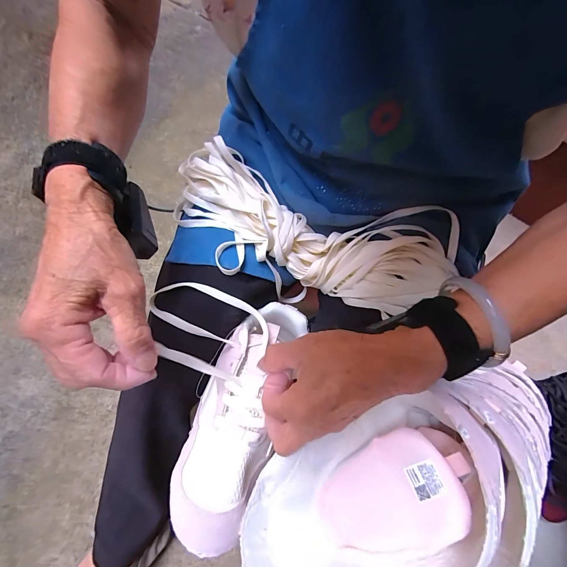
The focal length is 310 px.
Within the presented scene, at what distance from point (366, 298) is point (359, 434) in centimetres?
13.3

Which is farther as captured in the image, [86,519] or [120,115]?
[86,519]

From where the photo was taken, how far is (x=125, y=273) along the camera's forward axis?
7.81 inches

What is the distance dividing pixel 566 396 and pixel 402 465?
1.982 ft

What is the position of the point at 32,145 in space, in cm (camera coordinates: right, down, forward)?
(-70.9, -38.9, 87.8)

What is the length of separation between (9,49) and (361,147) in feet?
4.563

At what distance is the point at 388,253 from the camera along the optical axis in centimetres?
32.7

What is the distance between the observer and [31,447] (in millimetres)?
590

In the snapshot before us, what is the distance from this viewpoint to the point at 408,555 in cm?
23.0

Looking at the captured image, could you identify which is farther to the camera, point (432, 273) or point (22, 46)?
point (22, 46)

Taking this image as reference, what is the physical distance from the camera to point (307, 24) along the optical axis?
20.5 centimetres

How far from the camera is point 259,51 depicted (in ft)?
0.838

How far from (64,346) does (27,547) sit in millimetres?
613

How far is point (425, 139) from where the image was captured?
0.269 meters

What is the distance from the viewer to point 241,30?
26.4 centimetres

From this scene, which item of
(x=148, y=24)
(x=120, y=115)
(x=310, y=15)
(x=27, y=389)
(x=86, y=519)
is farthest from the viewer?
(x=27, y=389)

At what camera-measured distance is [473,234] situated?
0.349 m

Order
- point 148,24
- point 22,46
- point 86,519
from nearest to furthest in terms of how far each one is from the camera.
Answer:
point 148,24 → point 86,519 → point 22,46

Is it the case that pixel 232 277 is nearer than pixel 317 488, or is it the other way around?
pixel 317 488

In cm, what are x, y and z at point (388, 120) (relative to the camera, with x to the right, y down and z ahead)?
(8.4, -13.1, 24.9)

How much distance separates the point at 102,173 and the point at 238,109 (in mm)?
230

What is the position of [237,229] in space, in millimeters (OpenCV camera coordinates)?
(-51, -60, 347)

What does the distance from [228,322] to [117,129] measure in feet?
0.648
